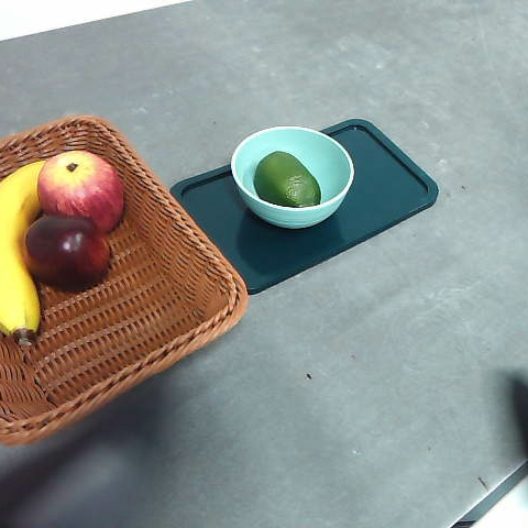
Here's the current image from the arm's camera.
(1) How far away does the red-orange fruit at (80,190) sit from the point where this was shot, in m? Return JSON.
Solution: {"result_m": 0.429}
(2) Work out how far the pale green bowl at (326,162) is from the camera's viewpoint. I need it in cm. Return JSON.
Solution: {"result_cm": 52.8}
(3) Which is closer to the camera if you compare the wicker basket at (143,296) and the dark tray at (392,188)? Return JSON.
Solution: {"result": "wicker basket"}
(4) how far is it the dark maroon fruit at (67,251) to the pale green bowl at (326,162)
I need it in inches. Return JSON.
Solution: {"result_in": 10.2}
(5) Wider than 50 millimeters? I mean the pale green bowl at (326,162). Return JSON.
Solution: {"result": true}
